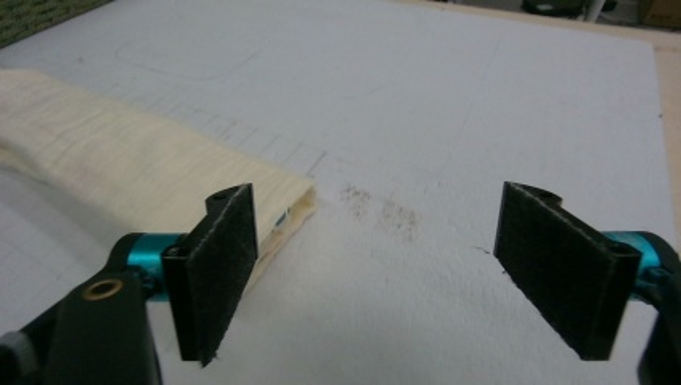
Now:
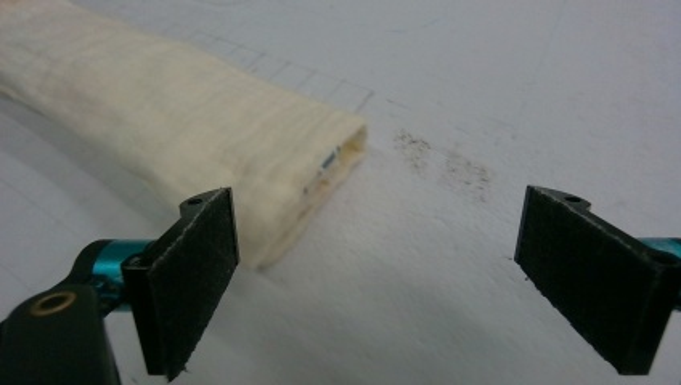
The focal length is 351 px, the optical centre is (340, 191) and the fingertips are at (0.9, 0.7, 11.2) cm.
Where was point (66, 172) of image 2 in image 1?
[67, 233]
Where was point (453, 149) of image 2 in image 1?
[389, 198]
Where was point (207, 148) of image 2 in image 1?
[188, 213]
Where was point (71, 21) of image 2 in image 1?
[80, 105]
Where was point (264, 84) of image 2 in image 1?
[234, 154]
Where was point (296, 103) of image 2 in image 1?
[259, 170]
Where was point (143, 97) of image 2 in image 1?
[138, 170]
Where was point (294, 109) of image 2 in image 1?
[256, 173]
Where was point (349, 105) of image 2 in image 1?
[304, 165]
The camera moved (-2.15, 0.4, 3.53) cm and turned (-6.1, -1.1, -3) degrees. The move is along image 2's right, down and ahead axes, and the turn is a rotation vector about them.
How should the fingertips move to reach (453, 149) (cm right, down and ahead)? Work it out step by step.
In image 1: (389, 198)
Lens distortion: small
Without the rotation = (389, 198) rotated by (6.1, 1.1, 3) degrees = (397, 163)
Parallax in x = 397 - 453 = -56 px
Pixels from centre = 397 - 340 = 57 px
Depth = (focal length * move right - pixels from centre * move ahead) / parallax = (351 * (-2.15) - 57 * 3.53) / (-56) = (-754.65 - 201.21) / (-56) = -955.86 / (-56) = 17.1 cm
Right of the camera = (x - centre x) * depth / focal length = (453 - 340) * 17.1 / 351 = 5.5 cm
Down from the camera = (y - centre y) * depth / focal length = (149 - 191) * 17.1 / 351 = -2.0 cm
Offset = (right, down, depth) - fingertips = (5.5, -2.0, 17.1) - (0.9, 0.7, 11.2) = (4.6, -2.7, 5.9) cm
Between the fingers? no
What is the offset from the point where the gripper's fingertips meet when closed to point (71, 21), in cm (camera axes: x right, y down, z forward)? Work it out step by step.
In image 1: (80, 105)
Lens distortion: small
Without the rotation = (80, 105) rotated by (6.1, 1.1, 3) degrees = (87, 52)
Parallax in y = 52 - 21 = 31 px
Pixels from centre = 52 - 191 = -139 px
Depth = (focal length * move down - pixels from centre * move ahead) / parallax = (351 * 0.4 - (-139) * 3.53) / 31 = (140.4 - (-490.67)) / 31 = 631.07 / 31 = 20.4 cm
Right of the camera ≈ -15.8 cm
Down from the camera ≈ -10.0 cm
Offset = (right, down, depth) - fingertips = (-15.8, -10.0, 20.4) - (0.9, 0.7, 11.2) = (-16.7, -10.7, 9.2) cm
Between the fingers? no
